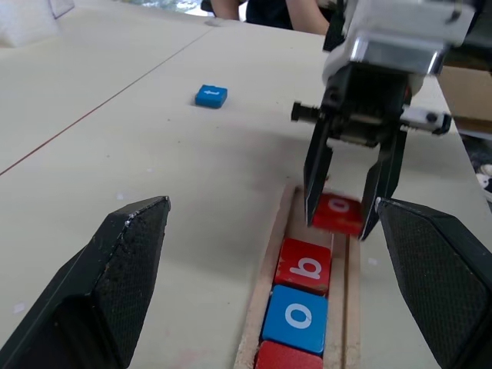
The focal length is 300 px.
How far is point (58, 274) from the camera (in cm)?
6.1
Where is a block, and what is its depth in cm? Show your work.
Pixel: (296, 314)
Endpoints: (267, 310), (325, 327)
Size in the image = √((325 - 267)² + (327 - 310)²) = 60 px
Physical size ≈ 3.1 cm
Depth = focal length · physical size / size in the image = 300 · 3.1 / 60 = 15.5 cm
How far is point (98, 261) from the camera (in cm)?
6.2
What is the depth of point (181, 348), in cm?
15.4
